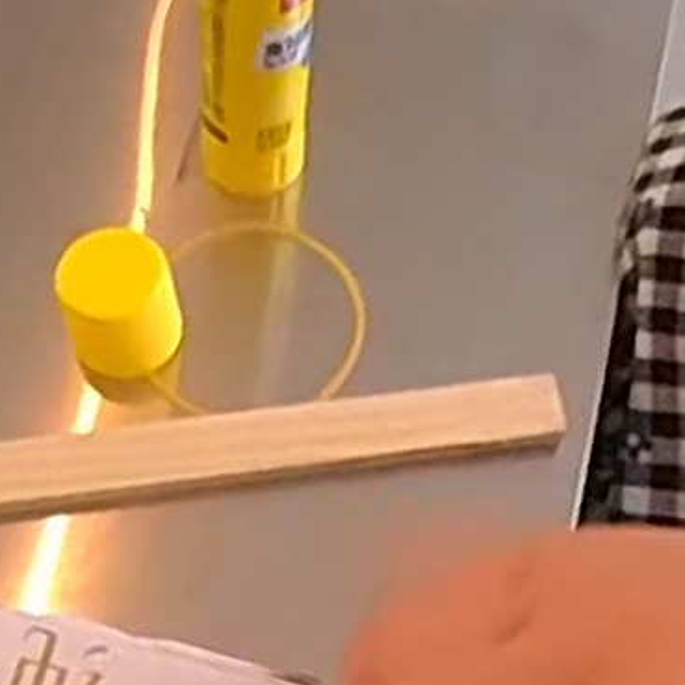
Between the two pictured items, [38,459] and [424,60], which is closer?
[38,459]

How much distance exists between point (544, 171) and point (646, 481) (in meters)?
0.102

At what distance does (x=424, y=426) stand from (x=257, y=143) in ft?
0.309

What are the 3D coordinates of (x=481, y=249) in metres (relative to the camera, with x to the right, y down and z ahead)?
(0.042, -0.028, 0.447)

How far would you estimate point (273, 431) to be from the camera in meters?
0.368

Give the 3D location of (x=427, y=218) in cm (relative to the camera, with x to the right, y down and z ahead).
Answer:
(2.6, -3.8, 45.4)

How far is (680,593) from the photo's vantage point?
0.905 ft

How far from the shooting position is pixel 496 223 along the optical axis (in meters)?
0.446

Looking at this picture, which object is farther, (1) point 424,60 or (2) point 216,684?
(1) point 424,60

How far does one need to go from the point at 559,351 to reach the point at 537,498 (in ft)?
0.209

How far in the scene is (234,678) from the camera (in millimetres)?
335

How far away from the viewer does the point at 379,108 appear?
460 mm

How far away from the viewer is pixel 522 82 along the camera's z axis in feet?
1.482

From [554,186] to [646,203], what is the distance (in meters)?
0.037

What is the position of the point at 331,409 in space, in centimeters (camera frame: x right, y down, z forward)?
(-0.3, 1.7, 37.2)

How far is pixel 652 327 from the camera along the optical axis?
402 mm

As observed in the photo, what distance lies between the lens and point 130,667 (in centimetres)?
33.5

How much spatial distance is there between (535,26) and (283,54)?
11.1 centimetres

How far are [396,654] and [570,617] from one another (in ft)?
0.107

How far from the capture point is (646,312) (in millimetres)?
402
